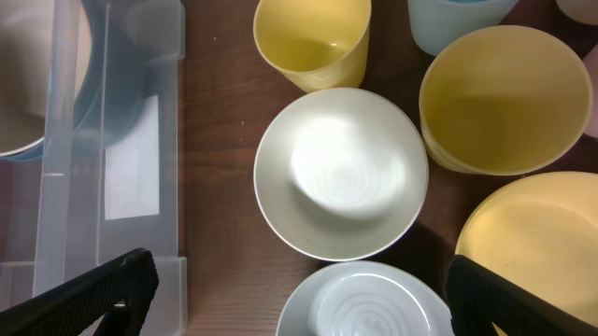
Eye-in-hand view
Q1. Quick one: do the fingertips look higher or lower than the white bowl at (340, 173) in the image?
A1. Lower

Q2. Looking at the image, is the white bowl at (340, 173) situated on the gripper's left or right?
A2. Right

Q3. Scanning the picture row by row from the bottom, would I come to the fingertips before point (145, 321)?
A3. No

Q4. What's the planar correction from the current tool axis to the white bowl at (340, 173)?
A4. Right by 35 millimeters / down by 37 millimeters

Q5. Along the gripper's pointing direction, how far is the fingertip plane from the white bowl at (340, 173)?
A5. 153 millimeters

